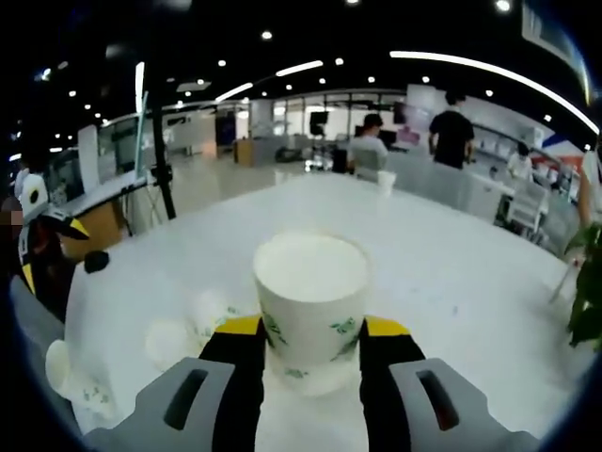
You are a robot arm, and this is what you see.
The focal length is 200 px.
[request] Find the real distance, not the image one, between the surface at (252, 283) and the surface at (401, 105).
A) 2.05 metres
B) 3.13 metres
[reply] B) 3.13 metres
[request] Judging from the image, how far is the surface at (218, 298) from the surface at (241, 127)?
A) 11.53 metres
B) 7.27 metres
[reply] B) 7.27 metres
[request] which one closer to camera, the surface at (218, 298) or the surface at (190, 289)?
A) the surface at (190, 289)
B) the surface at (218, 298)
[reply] B) the surface at (218, 298)
